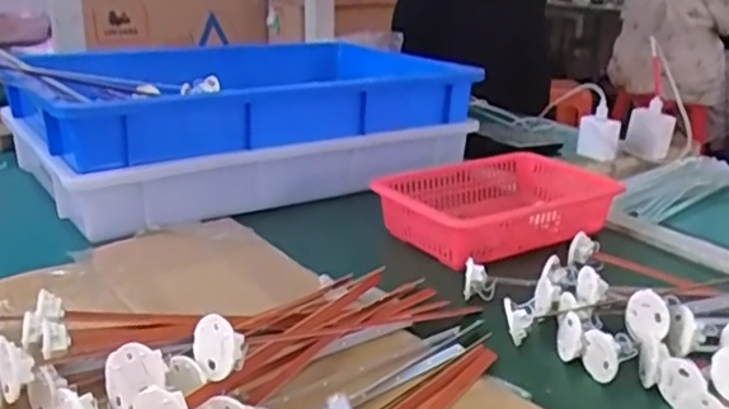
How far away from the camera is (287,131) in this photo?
2.799 feet

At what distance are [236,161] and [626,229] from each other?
44.5cm

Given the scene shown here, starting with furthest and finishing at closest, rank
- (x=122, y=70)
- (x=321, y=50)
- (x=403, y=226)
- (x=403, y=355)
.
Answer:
(x=321, y=50) > (x=122, y=70) > (x=403, y=226) > (x=403, y=355)

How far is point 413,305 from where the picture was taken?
0.63 meters

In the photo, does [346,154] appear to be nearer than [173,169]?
No

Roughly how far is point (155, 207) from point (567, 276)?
42.0cm

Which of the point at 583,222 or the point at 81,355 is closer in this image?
the point at 81,355

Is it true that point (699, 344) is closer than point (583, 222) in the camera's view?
Yes

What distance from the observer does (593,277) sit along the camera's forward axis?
23.70 inches

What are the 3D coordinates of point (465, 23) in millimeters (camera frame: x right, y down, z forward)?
(199, -356, 1422)

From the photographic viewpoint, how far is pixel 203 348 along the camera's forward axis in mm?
439

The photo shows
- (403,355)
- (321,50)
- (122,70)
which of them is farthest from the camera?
(321,50)

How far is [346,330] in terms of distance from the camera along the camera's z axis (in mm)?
569

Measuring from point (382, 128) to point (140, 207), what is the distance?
335mm

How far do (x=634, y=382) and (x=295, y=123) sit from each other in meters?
0.48

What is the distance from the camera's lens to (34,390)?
45.8cm

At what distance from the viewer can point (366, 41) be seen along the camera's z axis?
1.24 metres

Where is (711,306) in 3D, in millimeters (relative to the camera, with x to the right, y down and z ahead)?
(285, 84, 593)

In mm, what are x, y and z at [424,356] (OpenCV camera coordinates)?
(46, 116, 551)

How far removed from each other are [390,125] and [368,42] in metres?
0.36

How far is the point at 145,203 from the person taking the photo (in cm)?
74.5

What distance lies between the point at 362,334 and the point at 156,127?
0.32 metres

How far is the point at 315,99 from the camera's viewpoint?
2.720 feet
